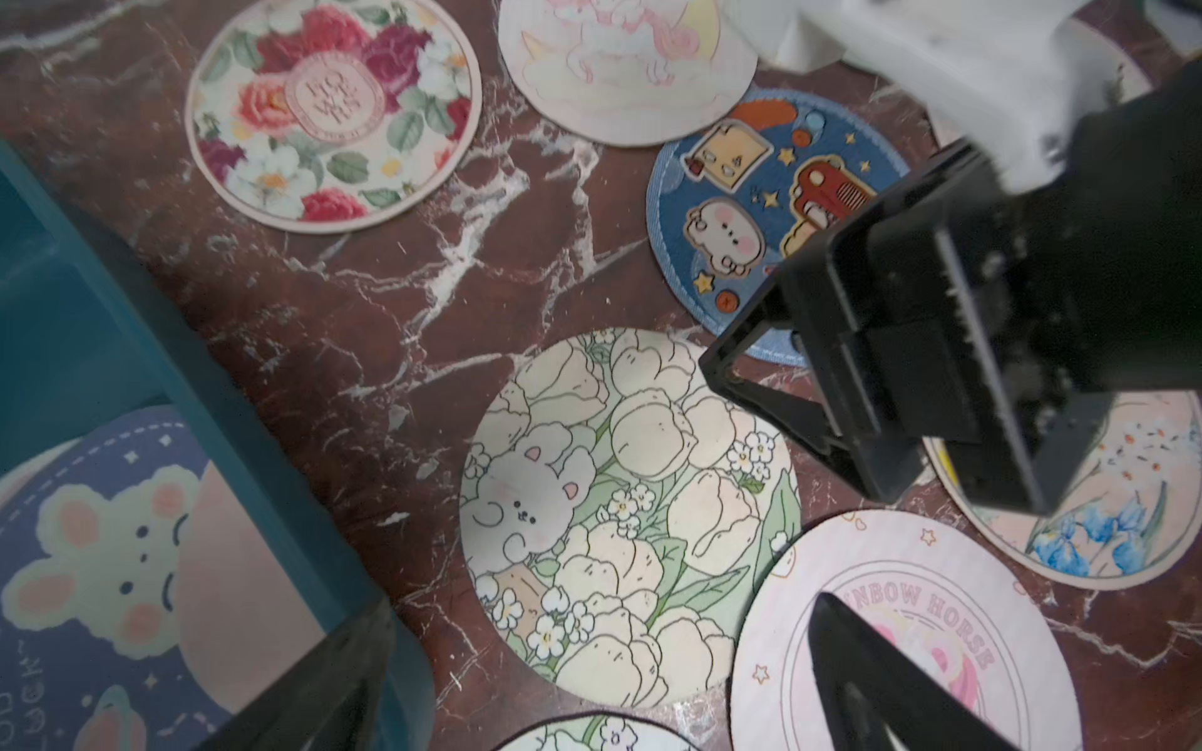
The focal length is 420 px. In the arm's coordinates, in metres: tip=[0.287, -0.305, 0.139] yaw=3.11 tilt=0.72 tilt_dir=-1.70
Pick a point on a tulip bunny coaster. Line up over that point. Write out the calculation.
Tulip bunny coaster: pixel (624, 514)
Spot straight below the gripper: (578, 540)
Error right in the picture: about 0.025 m
Error up in the picture: about 0.013 m
Picture right, in the arm's axes = (cos(yaw), sin(yaw)) = (cos(3.11), sin(3.11)) = (-1.000, 0.032)
Picture up, in the arm's axes = (-sin(yaw), cos(yaw)) = (-0.032, -1.000)
Move = error right * picture right + error up * picture up = 0.025 * (-1.000, 0.032) + 0.013 * (-0.032, -1.000) = (-0.025, -0.012) m
Goal = tip + move = (0.287, -0.305) + (-0.025, -0.012) = (0.262, -0.317) m
Distance to move = sqrt((-0.025)^2 + (-0.012)^2) = 0.028 m
Lined up before the move (within 0.02 m)? 0.028 >= 0.02, so no
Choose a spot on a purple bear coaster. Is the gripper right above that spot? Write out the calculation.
Purple bear coaster: pixel (112, 552)
Spot straight below the gripper: (578, 540)
Error right in the picture: about -0.211 m
Error up in the picture: about -0.002 m
Picture right, in the arm's axes = (cos(yaw), sin(yaw)) = (cos(3.11), sin(3.11)) = (-1.000, 0.032)
Picture up, in the arm's axes = (-sin(yaw), cos(yaw)) = (-0.032, -1.000)
Move = error right * picture right + error up * picture up = -0.211 * (-1.000, 0.032) + (-0.002) * (-0.032, -1.000) = (0.211, -0.005) m
Goal = tip + move = (0.287, -0.305) + (0.211, -0.005) = (0.498, -0.310) m
Distance to move = sqrt(0.211^2 + (-0.005)^2) = 0.211 m
Lined up (within 0.02 m)? 0.211 >= 0.02, so no
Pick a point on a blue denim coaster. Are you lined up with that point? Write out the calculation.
Blue denim coaster: pixel (735, 214)
Spot straight below the gripper: (578, 540)
Error right in the picture: about 0.097 m
Error up in the picture: about 0.181 m
Picture right, in the arm's axes = (cos(yaw), sin(yaw)) = (cos(3.11), sin(3.11)) = (-1.000, 0.032)
Picture up, in the arm's axes = (-sin(yaw), cos(yaw)) = (-0.032, -1.000)
Move = error right * picture right + error up * picture up = 0.097 * (-1.000, 0.032) + 0.181 * (-0.032, -1.000) = (-0.103, -0.178) m
Goal = tip + move = (0.287, -0.305) + (-0.103, -0.178) = (0.184, -0.483) m
Distance to move = sqrt((-0.103)^2 + (-0.178)^2) = 0.206 m
Lined up (within 0.02 m)? 0.206 >= 0.02, so no
